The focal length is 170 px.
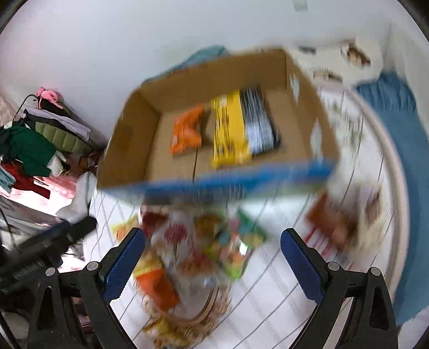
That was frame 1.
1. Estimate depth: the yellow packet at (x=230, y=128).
Looks like 32.5 centimetres.
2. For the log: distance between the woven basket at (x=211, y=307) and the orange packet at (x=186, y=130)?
Looks like 36.6 centimetres.
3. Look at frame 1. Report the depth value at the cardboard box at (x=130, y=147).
35.1 centimetres.
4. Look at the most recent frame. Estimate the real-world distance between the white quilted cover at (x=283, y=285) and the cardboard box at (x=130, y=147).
Roughly 40.9 centimetres in a straight line.
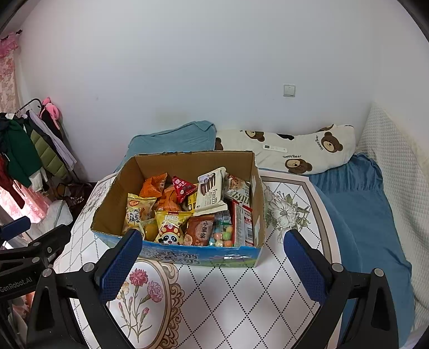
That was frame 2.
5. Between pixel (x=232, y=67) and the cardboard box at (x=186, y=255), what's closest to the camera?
the cardboard box at (x=186, y=255)
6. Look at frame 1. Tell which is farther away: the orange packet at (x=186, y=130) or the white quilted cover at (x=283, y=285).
It's the orange packet.
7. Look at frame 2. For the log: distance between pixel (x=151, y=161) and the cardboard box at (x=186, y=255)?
Close to 31.5 centimetres.
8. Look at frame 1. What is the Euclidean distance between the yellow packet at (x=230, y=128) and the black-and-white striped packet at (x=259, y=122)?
Somewhere around 5.8 centimetres.
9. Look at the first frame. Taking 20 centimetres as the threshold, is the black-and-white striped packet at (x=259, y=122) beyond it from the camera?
yes
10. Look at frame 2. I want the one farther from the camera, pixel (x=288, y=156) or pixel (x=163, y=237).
It's pixel (x=288, y=156).
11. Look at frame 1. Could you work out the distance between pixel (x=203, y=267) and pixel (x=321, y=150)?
It's about 28.2 centimetres.
